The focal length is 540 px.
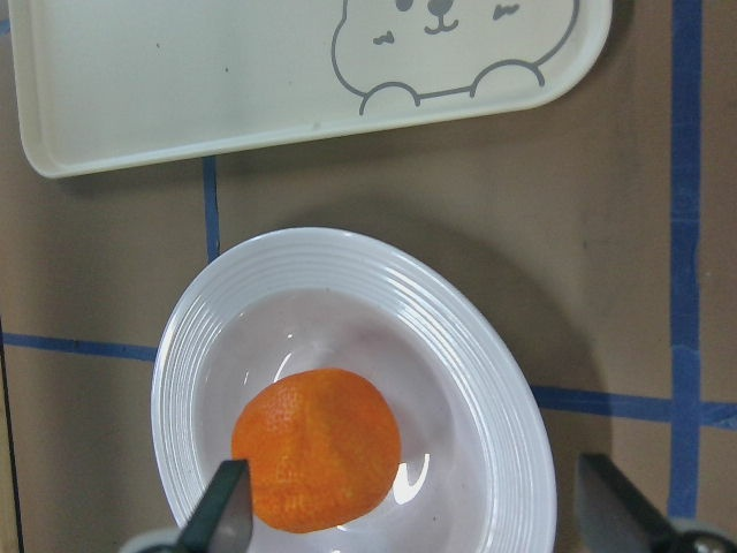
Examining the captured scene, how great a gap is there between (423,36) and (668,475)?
0.707 feet

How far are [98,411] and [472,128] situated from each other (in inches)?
12.89

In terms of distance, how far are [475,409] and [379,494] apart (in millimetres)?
55

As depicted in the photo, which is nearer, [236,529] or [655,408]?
[236,529]

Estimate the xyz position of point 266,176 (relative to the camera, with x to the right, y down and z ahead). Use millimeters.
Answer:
(-57, -55, 295)

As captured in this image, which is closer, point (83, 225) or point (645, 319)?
point (645, 319)

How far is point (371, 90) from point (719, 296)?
17.3 centimetres

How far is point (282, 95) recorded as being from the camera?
282mm

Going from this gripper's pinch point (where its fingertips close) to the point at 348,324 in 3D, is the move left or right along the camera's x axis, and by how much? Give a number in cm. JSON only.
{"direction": "left", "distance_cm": 2.3}

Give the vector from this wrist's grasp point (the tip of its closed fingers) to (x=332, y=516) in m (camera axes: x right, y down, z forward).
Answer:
(-0.028, 0.041, 0.061)

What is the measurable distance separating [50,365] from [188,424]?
0.178 meters

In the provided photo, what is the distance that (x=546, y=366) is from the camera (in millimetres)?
236

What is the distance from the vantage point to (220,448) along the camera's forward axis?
0.303 meters

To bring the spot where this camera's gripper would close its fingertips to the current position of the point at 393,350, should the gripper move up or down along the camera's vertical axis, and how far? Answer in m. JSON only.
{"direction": "up", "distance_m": 0.022}

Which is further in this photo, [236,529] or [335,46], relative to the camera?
[335,46]

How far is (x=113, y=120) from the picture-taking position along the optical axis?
34.3cm

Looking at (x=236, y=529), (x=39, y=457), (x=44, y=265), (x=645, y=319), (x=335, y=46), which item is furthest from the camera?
(x=39, y=457)

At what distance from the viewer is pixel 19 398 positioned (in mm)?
433

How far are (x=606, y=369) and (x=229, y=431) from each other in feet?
0.658

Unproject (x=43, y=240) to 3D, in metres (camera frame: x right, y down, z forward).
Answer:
(-0.243, -0.027, 0.395)

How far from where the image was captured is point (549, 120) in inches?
8.84

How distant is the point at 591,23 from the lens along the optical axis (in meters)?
0.211

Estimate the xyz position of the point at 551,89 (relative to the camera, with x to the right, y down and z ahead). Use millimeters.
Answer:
(73, -76, 218)

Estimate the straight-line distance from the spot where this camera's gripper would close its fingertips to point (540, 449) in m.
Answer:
0.075

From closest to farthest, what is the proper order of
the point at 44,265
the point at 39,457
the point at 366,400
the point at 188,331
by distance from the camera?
the point at 366,400
the point at 188,331
the point at 44,265
the point at 39,457

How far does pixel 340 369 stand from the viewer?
253 millimetres

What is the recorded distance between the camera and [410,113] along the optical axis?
9.86 inches
